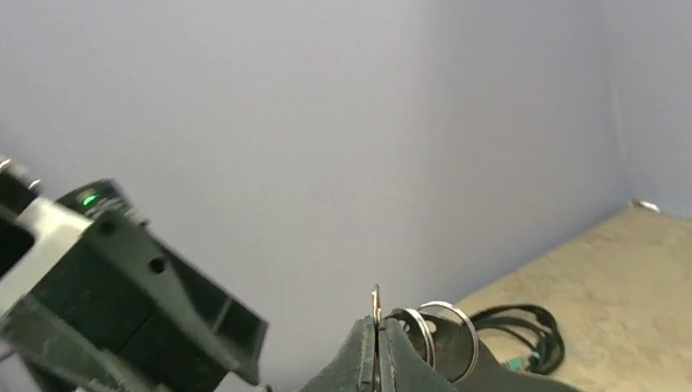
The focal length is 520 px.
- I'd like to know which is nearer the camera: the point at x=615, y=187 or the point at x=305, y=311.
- the point at x=305, y=311
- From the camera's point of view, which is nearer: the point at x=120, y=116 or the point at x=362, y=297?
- the point at x=120, y=116
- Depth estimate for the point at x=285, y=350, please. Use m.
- 0.777 m
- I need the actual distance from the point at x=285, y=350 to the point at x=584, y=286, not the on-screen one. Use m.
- 0.457 m
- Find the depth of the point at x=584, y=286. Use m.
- 0.734 m
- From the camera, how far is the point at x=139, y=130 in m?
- 0.669 m
